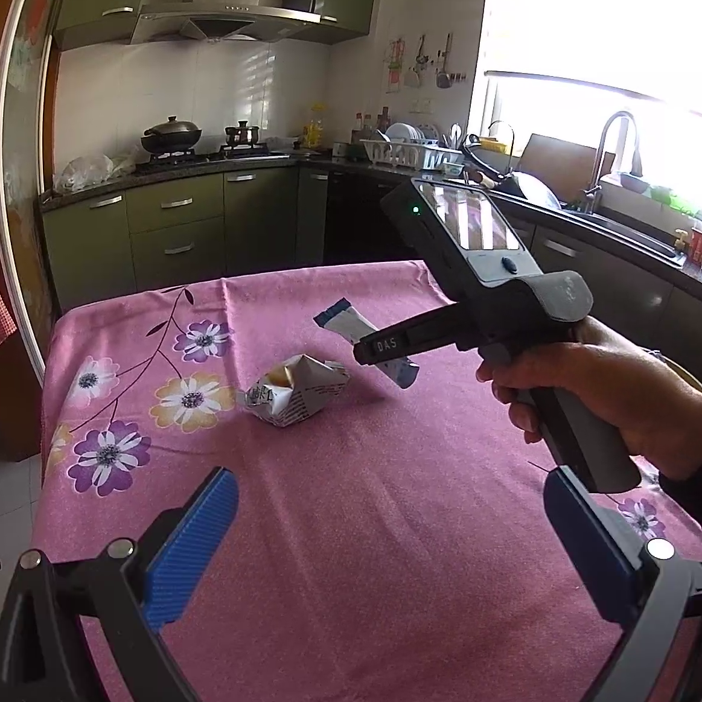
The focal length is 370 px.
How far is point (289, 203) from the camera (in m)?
1.729
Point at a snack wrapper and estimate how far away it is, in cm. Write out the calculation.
Location: (302, 384)
Edge pixels: (254, 415), (339, 362)
Apparent size = √((339 - 254)² + (415 - 362)²) = 100 px
Real size ≈ 7.3 cm
Depth = focal length × real size / apparent size = 370 × 7.3 / 100 = 27.0 cm
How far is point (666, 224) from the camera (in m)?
1.014
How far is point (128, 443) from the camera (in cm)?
22.2
